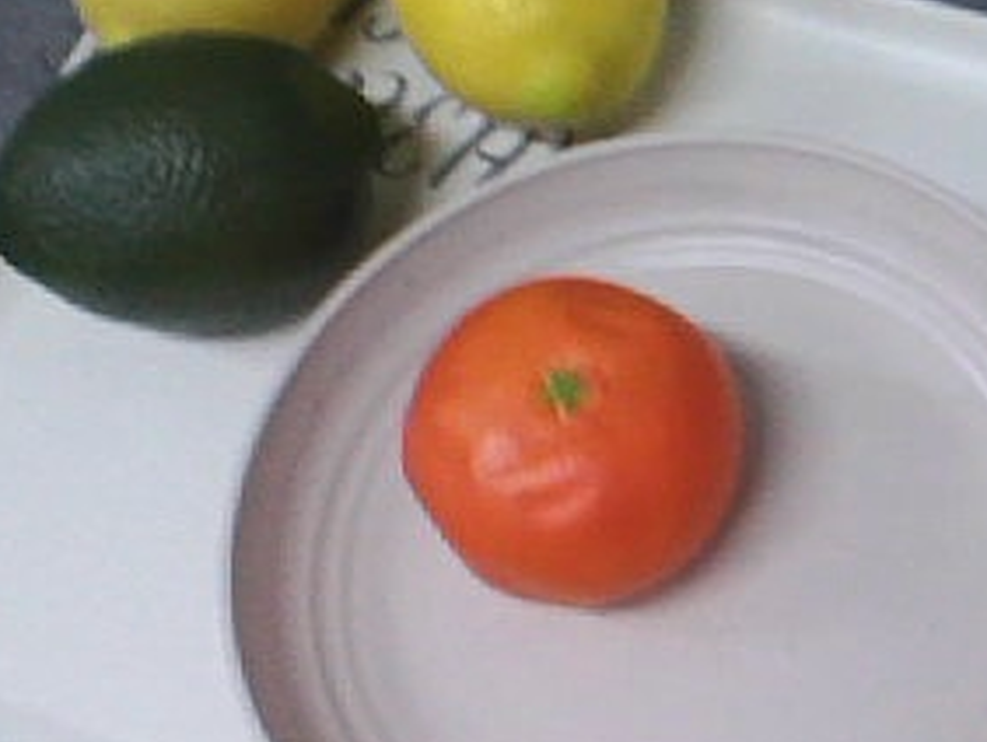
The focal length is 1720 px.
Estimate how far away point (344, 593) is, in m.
0.394
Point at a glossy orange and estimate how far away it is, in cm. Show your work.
Location: (579, 414)
Edge pixels: (461, 322), (696, 557)
Apparent span = √((696 - 461)² + (557 - 322)²) = 332 px
Physical span ≈ 6.8 cm
Distance from the camera = focal length × physical span / apparent span = 1720 × 6.8 / 332 = 35.2 cm
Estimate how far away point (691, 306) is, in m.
0.414
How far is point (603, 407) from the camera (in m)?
0.341
